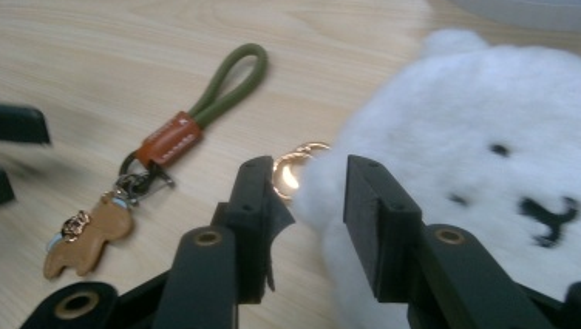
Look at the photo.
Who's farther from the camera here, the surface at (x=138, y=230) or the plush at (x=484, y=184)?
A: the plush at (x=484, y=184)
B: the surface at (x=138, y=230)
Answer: B
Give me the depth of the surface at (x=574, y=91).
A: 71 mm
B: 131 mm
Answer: B
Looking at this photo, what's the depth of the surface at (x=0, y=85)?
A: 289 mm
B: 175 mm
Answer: A
